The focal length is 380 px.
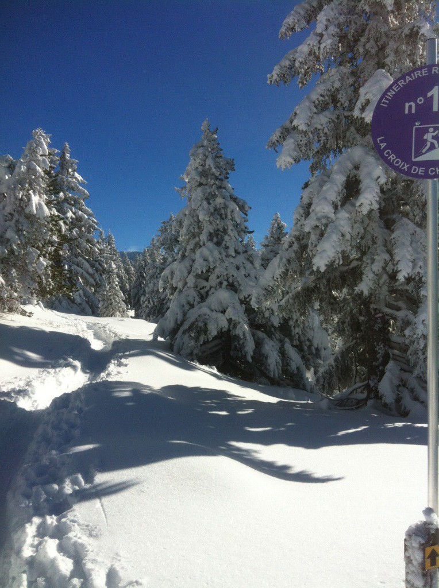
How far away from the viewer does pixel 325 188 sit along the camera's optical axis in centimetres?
721

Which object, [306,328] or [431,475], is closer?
[431,475]

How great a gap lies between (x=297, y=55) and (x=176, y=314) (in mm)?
9297

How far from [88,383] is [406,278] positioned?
7568 mm

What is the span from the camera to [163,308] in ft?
78.3

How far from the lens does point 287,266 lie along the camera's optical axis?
8398 mm

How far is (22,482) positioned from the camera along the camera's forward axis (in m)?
4.44

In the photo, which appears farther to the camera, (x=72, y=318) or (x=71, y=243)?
(x=71, y=243)

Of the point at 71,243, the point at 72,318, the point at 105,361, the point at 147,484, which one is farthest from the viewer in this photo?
the point at 71,243

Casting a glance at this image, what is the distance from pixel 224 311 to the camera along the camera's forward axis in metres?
14.4

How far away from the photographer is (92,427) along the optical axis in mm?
5969

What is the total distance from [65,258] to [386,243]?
26.0 meters

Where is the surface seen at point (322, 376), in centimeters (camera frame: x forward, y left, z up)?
(1023, -276, -222)

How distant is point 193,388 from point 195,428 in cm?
335

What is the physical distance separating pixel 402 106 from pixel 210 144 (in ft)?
45.6

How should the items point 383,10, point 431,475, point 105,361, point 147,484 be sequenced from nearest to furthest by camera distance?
point 431,475 → point 147,484 → point 383,10 → point 105,361

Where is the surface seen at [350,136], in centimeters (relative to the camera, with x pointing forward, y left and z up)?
(852, -292, 350)

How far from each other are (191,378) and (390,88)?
913cm

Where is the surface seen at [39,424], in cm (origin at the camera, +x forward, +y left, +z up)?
(689, 325, -236)

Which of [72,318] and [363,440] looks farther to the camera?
[72,318]

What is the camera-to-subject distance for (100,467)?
4449 mm

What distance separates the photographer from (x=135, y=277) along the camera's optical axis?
61469 mm

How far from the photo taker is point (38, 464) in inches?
191
